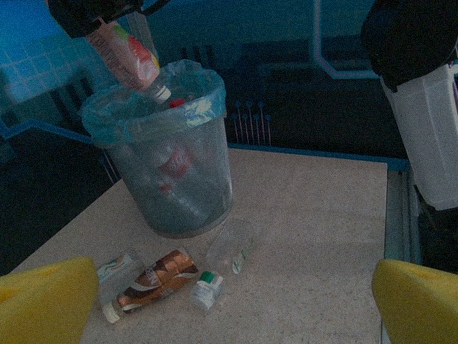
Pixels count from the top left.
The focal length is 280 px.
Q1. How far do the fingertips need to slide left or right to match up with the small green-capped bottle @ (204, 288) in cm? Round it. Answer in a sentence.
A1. For the fingers to line up with the small green-capped bottle @ (204, 288), the hand should shift 4 cm to the left.

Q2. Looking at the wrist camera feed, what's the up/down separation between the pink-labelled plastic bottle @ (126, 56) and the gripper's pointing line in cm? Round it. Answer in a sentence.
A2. In the gripper frame, the pink-labelled plastic bottle @ (126, 56)'s up/down displacement from the approach line is 4 cm up.

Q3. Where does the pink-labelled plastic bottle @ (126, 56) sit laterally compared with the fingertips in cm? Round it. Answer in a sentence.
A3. The lateral offset of the pink-labelled plastic bottle @ (126, 56) from the gripper fingertips is 15 cm to the left.

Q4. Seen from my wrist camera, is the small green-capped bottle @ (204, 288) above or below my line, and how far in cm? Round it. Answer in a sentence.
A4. In the end effector frame, the vertical misalignment between the approach axis and the small green-capped bottle @ (204, 288) is 29 cm down.

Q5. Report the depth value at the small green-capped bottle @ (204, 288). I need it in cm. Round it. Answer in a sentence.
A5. The small green-capped bottle @ (204, 288) has a depth from the camera of 44 cm.

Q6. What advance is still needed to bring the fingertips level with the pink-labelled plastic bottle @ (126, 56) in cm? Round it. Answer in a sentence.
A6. Along the gripper's pointing direction, the pink-labelled plastic bottle @ (126, 56) lies ahead of the fingertips by 34 cm.

